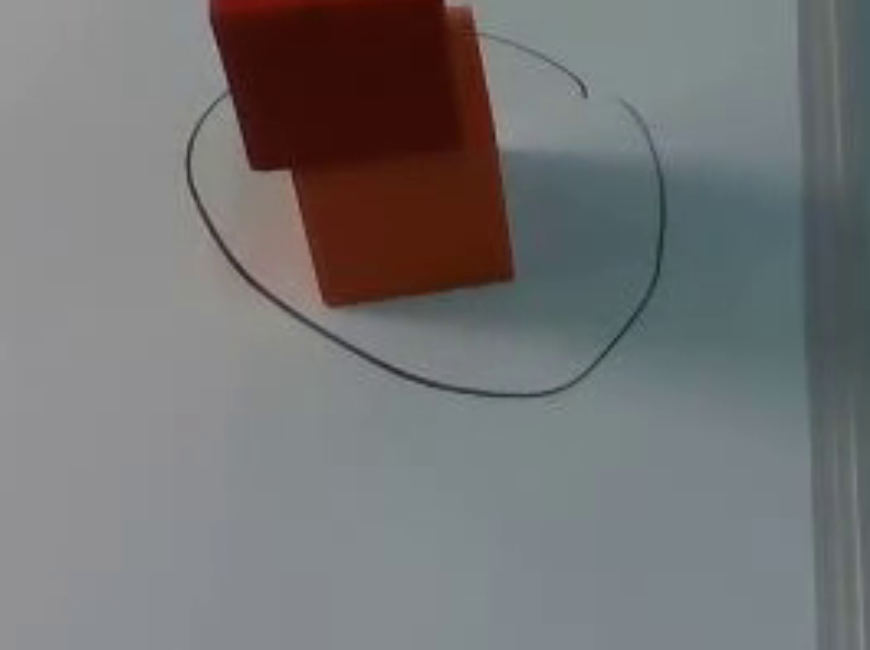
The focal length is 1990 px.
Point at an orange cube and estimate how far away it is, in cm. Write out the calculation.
Location: (408, 211)
Edges: (292, 180), (493, 144)
Span in the image = √((493 − 292)² + (180 − 144)²) = 204 px
Actual span ≈ 4.7 cm
Depth = focal length × actual span / span in the image = 1990 × 4.7 / 204 = 45.8 cm
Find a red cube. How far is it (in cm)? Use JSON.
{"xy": [333, 4], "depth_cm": 42.4}
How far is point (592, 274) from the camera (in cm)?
50.1
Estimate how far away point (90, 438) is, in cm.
48.0
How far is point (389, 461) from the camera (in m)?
0.467
